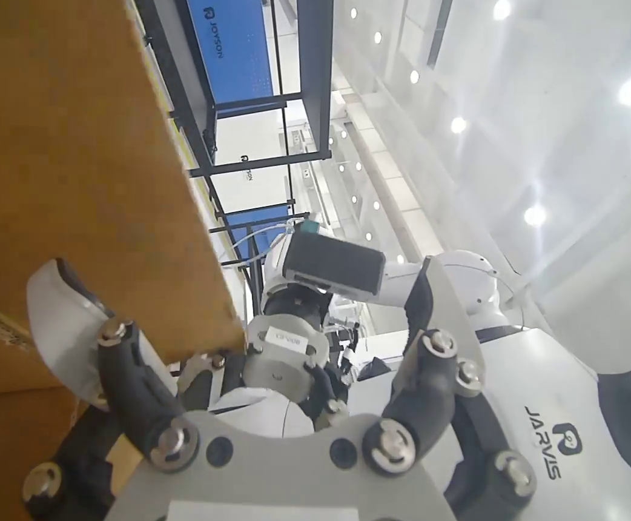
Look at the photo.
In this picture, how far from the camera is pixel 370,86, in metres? 6.758 metres
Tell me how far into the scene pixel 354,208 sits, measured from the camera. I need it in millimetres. 6658 millimetres
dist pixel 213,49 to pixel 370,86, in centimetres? 555.8 centimetres
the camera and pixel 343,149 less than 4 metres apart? no
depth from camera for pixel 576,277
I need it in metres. 4.162 metres
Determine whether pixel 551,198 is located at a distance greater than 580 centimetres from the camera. no
